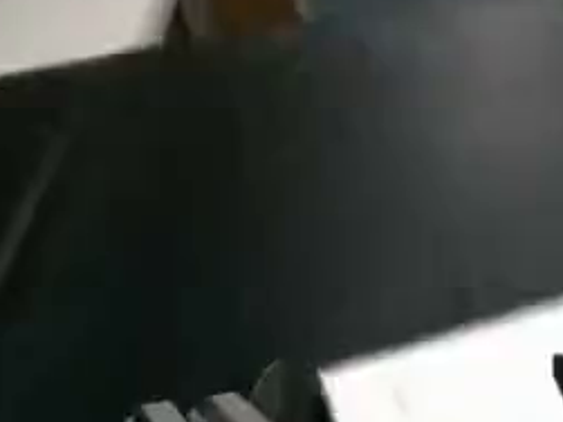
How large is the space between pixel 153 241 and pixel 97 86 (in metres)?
0.232

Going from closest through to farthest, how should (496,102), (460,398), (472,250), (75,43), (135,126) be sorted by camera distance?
(460,398) → (472,250) → (496,102) → (135,126) → (75,43)

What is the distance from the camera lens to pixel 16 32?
0.802 meters

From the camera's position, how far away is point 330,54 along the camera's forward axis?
573 mm

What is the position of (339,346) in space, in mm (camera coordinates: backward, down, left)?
(-333, 61, -27)

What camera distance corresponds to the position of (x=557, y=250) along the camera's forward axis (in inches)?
13.58

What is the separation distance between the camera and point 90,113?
580 mm

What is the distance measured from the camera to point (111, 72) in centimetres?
63.2

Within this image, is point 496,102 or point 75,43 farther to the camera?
point 75,43

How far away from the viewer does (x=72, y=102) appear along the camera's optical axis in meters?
0.604

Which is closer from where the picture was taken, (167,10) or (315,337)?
(315,337)

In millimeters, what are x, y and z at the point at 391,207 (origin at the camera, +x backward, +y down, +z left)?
(-405, -2, -61)

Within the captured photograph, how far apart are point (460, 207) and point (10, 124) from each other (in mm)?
369

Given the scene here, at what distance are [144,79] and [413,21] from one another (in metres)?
0.220

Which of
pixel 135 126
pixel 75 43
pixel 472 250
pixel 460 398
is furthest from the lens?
pixel 75 43

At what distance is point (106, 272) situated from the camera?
419 millimetres

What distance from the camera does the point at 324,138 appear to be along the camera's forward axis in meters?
0.480

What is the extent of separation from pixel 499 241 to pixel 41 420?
8.93 inches

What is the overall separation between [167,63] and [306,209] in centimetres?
25.7

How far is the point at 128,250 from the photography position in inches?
16.91

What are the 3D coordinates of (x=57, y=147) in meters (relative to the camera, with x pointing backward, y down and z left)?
(-0.548, -0.045, 0.155)

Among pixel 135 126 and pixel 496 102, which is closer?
pixel 496 102

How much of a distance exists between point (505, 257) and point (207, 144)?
23.0 centimetres
